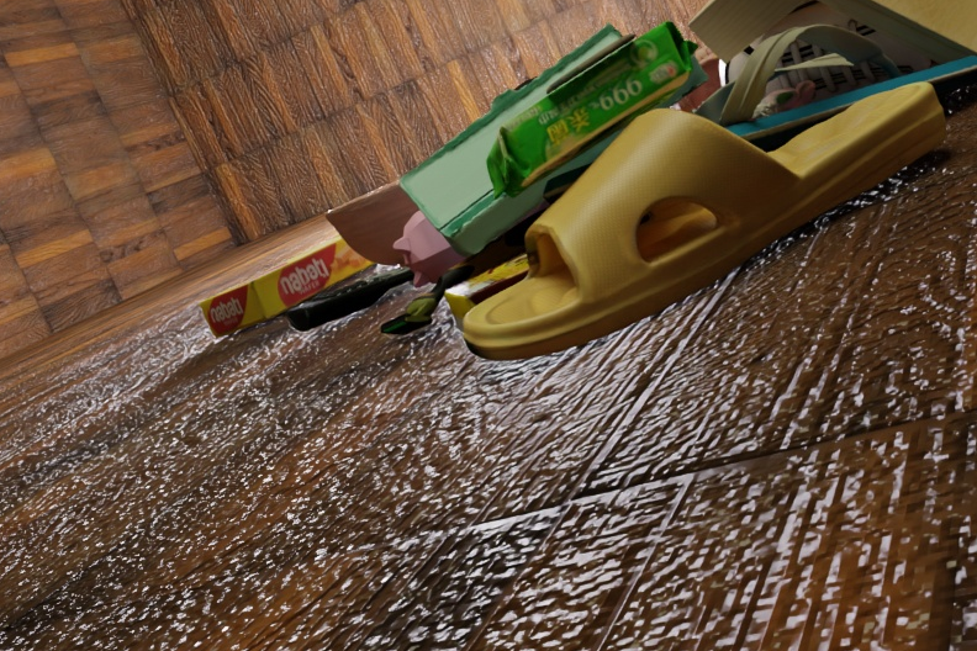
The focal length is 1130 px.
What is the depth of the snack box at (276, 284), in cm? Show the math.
Opposite edges: (207, 324), (358, 254)
Real size across the line of sight ≈ 16.9 cm
Size in pixels = √((358 - 207)² + (324 - 254)²) = 166 px
Depth = focal length · real size / size in pixels = 1130 · 16.9 / 166 = 115.0 cm
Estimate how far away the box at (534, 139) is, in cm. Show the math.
Opposite edges: (429, 223), (678, 28)
Real size across the line of sight ≈ 20.3 cm
Size in pixels = √((678 - 429)² + (223 - 28)²) = 316 px
Depth = focal length · real size / size in pixels = 1130 · 20.3 / 316 = 72.6 cm
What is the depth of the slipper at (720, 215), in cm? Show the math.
Opposite edges: (477, 354), (930, 84)
Real size across the line of sight ≈ 24.9 cm
Size in pixels = √((930 - 477)² + (354 - 84)²) = 527 px
Depth = focal length · real size / size in pixels = 1130 · 24.9 / 527 = 53.4 cm
